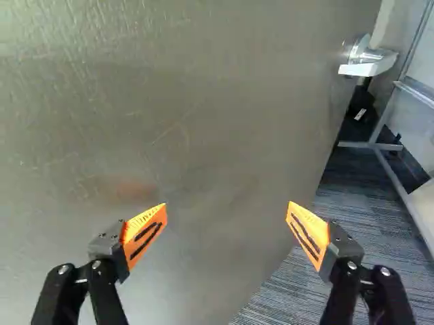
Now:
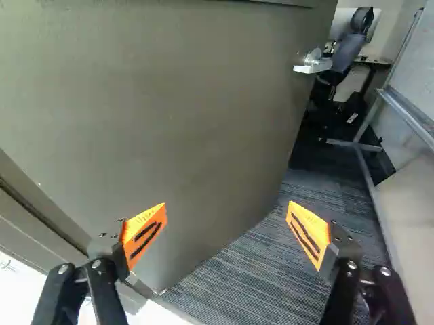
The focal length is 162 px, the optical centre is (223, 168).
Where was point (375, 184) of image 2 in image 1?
[408, 192]
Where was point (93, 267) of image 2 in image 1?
on the gripper
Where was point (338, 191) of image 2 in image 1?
[366, 206]
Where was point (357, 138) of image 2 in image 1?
[373, 138]
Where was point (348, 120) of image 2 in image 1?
[355, 117]
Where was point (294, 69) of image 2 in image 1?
[341, 70]
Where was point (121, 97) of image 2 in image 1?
out of view
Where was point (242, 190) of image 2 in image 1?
[261, 247]
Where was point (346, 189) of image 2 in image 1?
[375, 203]
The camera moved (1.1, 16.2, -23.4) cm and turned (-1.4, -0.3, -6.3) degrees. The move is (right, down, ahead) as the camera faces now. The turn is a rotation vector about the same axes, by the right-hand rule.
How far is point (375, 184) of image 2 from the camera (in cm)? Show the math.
In image 1: (408, 192)
Lens distortion: too large to triangulate
Depth by eye ≈ 141.9 cm
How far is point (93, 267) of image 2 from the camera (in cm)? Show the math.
In image 1: it moves with the camera, so can't triangulate
Depth by eye ≈ 9.9 cm
